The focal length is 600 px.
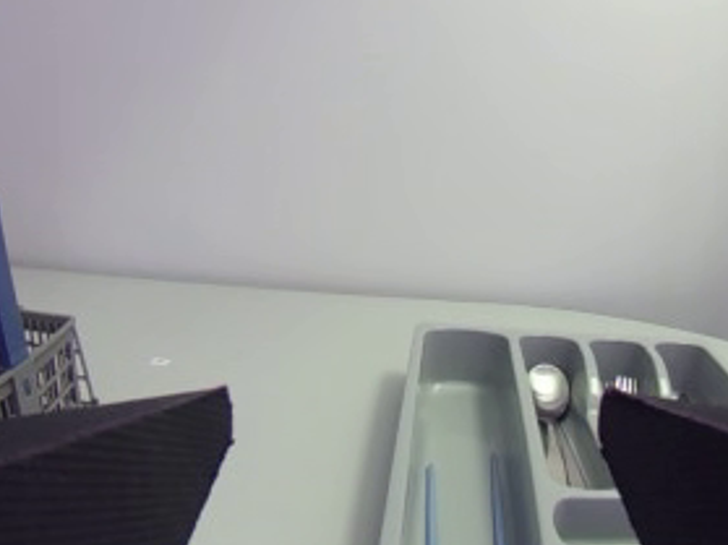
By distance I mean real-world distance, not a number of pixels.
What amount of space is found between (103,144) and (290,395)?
0.516 m

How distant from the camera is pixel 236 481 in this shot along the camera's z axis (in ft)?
1.274

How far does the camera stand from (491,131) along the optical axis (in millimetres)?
758

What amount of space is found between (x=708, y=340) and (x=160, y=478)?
0.753 metres

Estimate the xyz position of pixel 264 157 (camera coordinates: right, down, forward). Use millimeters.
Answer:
(-136, -155, 790)

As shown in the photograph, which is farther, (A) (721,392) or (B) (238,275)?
(B) (238,275)

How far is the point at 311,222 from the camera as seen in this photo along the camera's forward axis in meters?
0.808

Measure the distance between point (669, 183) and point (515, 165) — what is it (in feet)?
0.752

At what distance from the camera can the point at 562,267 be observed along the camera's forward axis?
797 mm

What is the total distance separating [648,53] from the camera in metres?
0.709

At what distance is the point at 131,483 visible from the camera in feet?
0.230

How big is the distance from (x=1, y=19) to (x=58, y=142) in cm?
23.9

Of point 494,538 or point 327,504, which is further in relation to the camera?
point 327,504

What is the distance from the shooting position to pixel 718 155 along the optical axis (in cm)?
73.4

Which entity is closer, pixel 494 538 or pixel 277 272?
pixel 494 538

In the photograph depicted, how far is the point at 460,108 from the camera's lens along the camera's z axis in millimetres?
753

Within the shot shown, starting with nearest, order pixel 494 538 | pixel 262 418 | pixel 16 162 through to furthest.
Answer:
pixel 494 538 → pixel 262 418 → pixel 16 162

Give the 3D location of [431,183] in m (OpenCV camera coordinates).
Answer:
(0.090, -0.118, 0.783)

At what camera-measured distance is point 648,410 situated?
0.270ft

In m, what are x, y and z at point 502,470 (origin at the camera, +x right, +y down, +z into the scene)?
(0.098, 0.145, 0.407)

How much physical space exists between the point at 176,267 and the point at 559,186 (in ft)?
1.821

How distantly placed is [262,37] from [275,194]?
0.215 m

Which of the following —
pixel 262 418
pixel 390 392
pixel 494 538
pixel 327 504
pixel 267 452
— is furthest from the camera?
pixel 390 392
